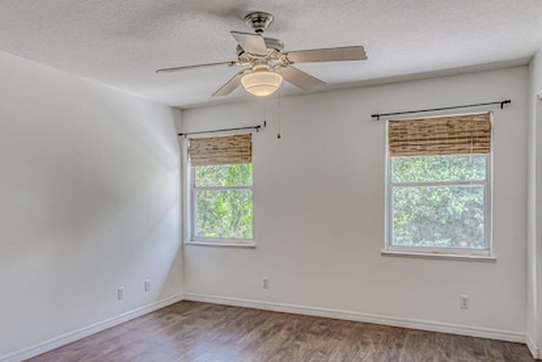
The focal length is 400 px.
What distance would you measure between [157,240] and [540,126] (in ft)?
12.9

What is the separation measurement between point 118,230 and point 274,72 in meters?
2.63

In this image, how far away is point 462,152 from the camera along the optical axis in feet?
12.7

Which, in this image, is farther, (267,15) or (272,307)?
(272,307)

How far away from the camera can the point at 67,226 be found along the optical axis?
3605mm

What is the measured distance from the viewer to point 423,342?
3.62 meters

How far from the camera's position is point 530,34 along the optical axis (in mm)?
2922

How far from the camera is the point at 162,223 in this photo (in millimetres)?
4788

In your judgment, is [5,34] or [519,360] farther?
[519,360]

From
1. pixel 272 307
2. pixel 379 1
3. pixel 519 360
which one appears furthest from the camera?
pixel 272 307

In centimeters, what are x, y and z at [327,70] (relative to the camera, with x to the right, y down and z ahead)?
(51, -101, 367)

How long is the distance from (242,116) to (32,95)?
2.28 m

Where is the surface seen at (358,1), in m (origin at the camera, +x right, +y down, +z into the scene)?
(0.51, -1.06, 2.40)

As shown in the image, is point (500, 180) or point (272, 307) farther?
point (272, 307)

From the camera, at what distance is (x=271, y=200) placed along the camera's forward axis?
4681 mm

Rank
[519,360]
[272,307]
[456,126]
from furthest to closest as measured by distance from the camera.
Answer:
[272,307]
[456,126]
[519,360]

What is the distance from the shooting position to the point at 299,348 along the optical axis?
11.5ft

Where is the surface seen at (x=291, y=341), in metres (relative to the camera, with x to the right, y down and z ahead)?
(0.18, 1.47, 3.65)

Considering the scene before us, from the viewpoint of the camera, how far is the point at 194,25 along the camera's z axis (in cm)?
266

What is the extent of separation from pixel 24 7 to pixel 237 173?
297cm

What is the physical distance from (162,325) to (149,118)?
91.6 inches

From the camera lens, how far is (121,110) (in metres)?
4.24

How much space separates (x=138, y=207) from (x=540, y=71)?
156 inches
